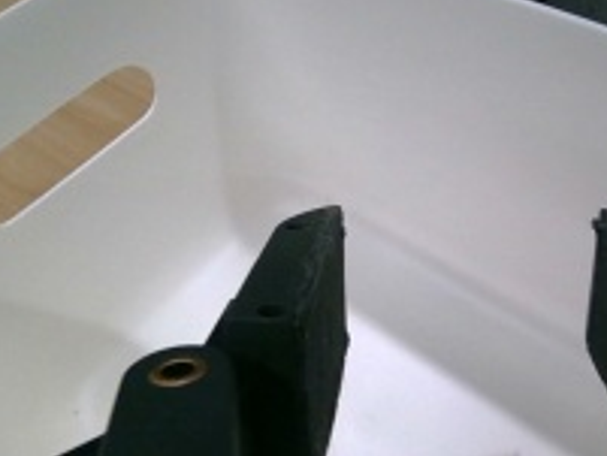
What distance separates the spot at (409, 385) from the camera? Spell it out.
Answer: Twenty-seven centimetres.
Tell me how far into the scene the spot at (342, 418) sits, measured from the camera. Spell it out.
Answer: Twenty-seven centimetres.
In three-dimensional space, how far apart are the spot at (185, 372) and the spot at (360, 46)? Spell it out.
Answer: Eighteen centimetres.
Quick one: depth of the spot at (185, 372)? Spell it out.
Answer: Seven centimetres.
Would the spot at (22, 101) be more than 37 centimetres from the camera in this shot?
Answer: No.
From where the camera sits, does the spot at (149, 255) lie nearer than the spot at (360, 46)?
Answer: No.
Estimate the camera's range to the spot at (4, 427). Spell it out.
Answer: Twenty-six centimetres.
